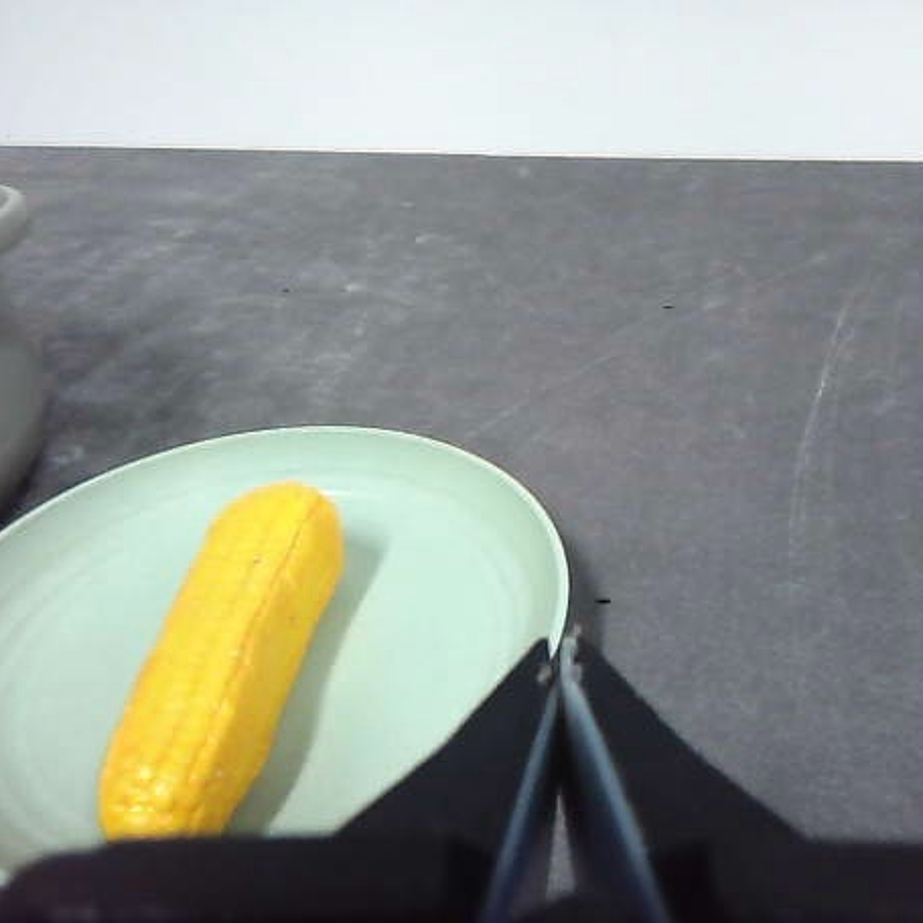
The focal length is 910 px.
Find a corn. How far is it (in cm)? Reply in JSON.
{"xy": [232, 650], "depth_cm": 24.9}
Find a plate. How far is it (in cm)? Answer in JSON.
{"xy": [447, 550], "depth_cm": 33.1}
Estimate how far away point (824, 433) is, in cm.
40.0
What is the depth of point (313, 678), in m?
0.286
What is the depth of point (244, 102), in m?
0.783
